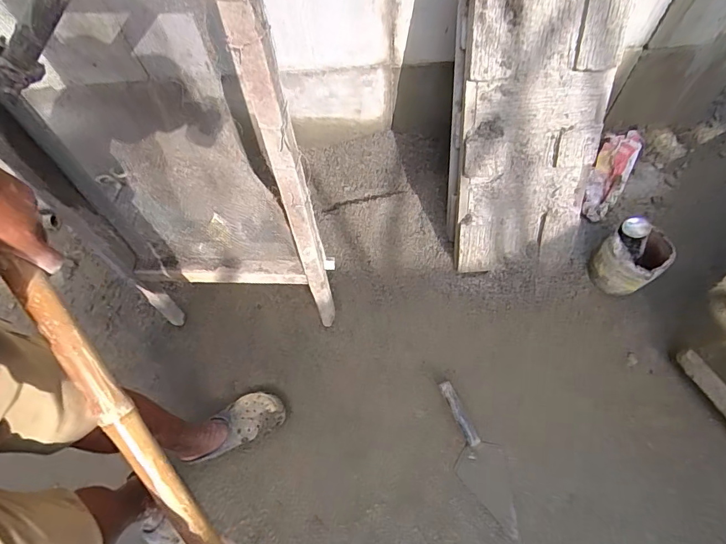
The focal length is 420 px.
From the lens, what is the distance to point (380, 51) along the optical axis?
4.046 ft

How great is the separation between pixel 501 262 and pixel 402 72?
0.659 metres

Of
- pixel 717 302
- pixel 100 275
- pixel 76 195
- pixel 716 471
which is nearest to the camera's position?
pixel 76 195

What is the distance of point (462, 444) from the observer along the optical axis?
1104mm

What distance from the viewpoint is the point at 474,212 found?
1.181 meters

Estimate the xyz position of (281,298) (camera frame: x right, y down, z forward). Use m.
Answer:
(-0.256, 0.083, 1.333)

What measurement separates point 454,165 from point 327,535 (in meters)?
1.022

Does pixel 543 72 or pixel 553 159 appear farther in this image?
pixel 553 159

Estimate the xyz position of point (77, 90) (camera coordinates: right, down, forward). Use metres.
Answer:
(-0.901, -0.574, 1.335)

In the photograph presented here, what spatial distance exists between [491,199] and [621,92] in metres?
0.619

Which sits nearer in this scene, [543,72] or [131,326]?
[543,72]

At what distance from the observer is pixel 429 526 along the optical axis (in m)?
1.030

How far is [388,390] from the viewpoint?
1.184 meters

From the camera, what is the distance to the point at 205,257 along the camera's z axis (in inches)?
42.18

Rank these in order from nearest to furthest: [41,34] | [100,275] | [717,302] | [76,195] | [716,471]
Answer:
1. [41,34]
2. [76,195]
3. [716,471]
4. [717,302]
5. [100,275]

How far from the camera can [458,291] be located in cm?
128.3

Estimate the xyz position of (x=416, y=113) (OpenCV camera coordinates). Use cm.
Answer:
(17.7, -52.1, 138.5)

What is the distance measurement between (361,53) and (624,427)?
1.258 metres

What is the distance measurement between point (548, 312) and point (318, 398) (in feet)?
2.321

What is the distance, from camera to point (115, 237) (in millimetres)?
1002

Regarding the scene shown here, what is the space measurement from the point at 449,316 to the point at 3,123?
1.098m

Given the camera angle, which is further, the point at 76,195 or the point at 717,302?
the point at 717,302

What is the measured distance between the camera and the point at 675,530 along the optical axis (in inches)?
39.37
